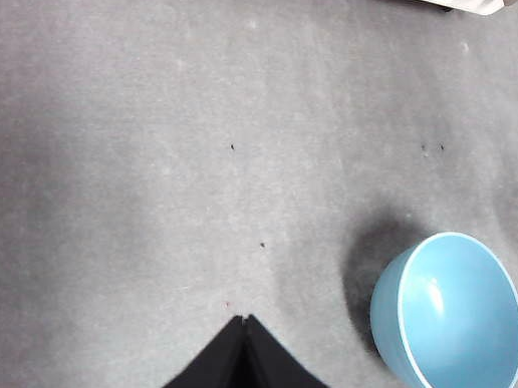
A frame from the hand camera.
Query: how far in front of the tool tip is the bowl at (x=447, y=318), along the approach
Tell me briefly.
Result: 8.6 inches forward.
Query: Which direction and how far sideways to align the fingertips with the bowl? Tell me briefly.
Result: 6.5 inches right to line up with the bowl.
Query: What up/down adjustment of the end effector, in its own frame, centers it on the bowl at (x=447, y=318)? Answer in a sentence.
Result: Shift 4.7 inches down.
